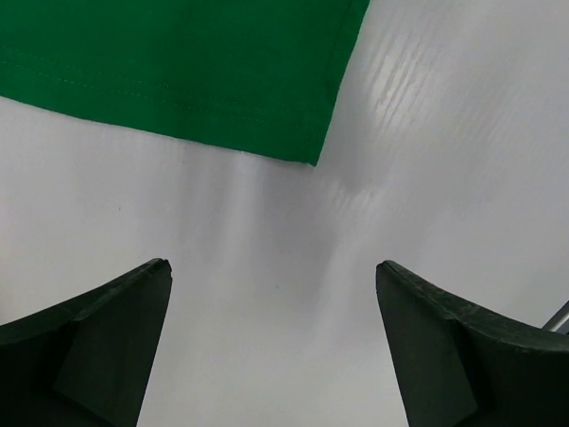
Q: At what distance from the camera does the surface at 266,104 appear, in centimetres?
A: 15.5
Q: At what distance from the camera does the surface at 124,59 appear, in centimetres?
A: 14.7
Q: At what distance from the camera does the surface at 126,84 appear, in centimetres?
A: 15.1
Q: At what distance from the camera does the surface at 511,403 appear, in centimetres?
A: 5.8
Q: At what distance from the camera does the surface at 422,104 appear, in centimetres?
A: 15.6
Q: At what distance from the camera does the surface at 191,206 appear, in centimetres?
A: 18.3
